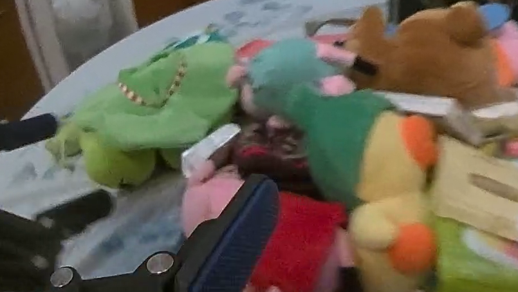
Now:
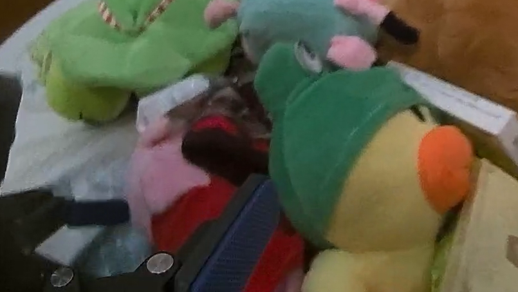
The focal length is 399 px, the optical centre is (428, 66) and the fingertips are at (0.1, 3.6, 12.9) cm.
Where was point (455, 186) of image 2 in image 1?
[429, 149]
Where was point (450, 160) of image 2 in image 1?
[421, 135]
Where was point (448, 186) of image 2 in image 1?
[424, 150]
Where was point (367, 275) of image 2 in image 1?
[389, 211]
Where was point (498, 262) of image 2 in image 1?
[467, 187]
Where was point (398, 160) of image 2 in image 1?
[391, 138]
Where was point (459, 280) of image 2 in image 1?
[445, 198]
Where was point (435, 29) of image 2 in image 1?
[388, 61]
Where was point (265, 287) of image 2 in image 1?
[324, 241]
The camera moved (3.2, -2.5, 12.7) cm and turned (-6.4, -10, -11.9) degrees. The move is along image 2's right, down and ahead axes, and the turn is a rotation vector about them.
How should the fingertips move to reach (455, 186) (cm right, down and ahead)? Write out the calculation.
In image 1: (429, 149)
Lens distortion: small
Without the rotation = (429, 149) rotated by (6.4, 10, 11.9) degrees = (486, 110)
Parallax in y = 110 − 186 = -76 px
Pixels from centre = 110 − 66 = 44 px
Depth = (focal length × move down − pixels from centre × move ahead) / parallax = (399 × (-2.5) − 44 × 12.7) / (-76) = (-997.5 − 558.8) / (-76) = -1556.3 / (-76) = 20.5 cm
Right of the camera ≈ 1.5 cm
Down from the camera ≈ 6.4 cm
Offset = (right, down, depth) − fingertips = (1.5, 6.4, 20.5) − (0.1, 3.6, 12.9) = (1.4, 2.8, 7.6) cm
Between the fingers? no
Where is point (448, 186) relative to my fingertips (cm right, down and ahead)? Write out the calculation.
In image 1: (424, 150)
Lens distortion: small
Without the rotation = (424, 150) rotated by (6.4, 10, 11.9) degrees = (481, 110)
Parallax in y = 110 − 186 = -76 px
Pixels from centre = 110 − 66 = 44 px
Depth = (focal length × move down − pixels from centre × move ahead) / parallax = (399 × (-2.5) − 44 × 12.7) / (-76) = (-997.5 − 558.8) / (-76) = -1556.3 / (-76) = 20.5 cm
Right of the camera ≈ 1.0 cm
Down from the camera ≈ 6.4 cm
Offset = (right, down, depth) − fingertips = (1.0, 6.4, 20.5) − (0.1, 3.6, 12.9) = (0.9, 2.8, 7.6) cm
Between the fingers? no
